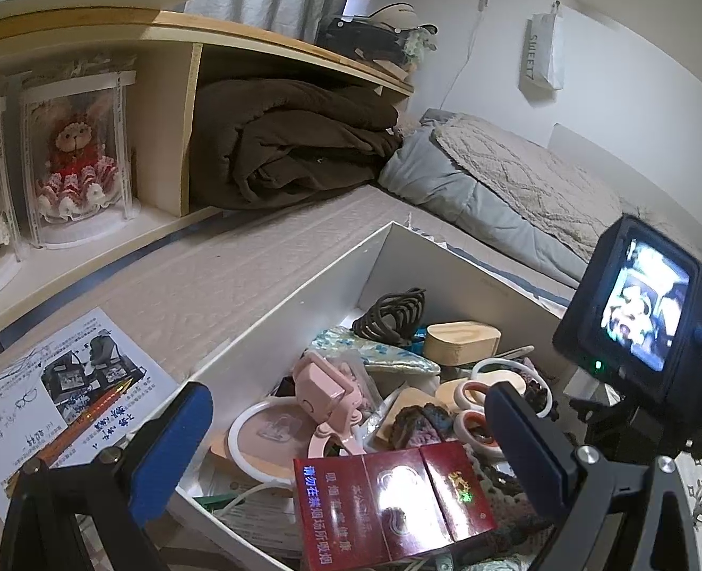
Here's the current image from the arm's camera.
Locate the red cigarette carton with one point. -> 391,501
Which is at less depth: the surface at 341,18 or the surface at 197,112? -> That would be the surface at 197,112.
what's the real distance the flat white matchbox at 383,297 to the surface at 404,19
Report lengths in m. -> The camera can't see the flat white matchbox from here.
